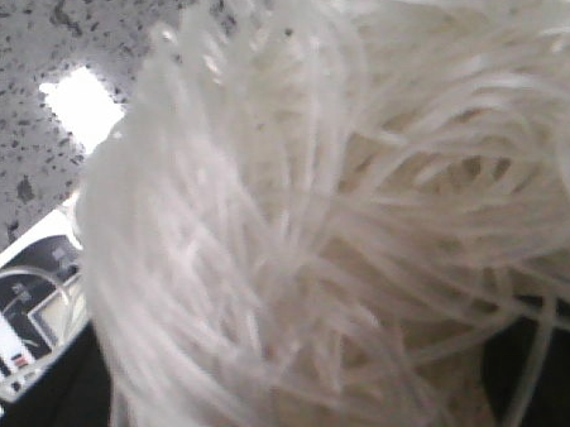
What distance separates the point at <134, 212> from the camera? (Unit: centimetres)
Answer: 9.3
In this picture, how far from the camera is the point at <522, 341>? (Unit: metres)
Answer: 0.086
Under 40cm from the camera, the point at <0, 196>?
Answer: Yes
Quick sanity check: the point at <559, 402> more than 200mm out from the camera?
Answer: No
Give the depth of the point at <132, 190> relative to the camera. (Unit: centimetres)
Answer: 9.5
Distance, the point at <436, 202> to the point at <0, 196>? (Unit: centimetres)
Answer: 15.1
